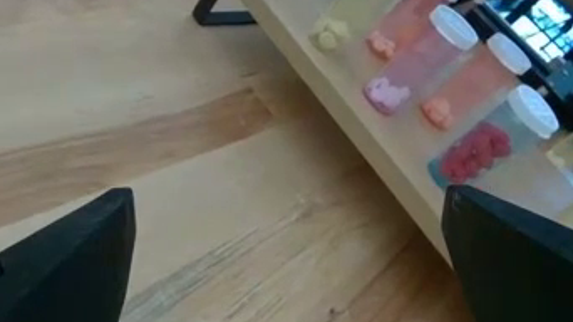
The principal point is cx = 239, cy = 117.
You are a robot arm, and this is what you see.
Along the camera axes (x right, y up, z backward), how far is the pink bottle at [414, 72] from the camera in each direction? Give signed values in centimeters.
9.3, 2.4, -29.0

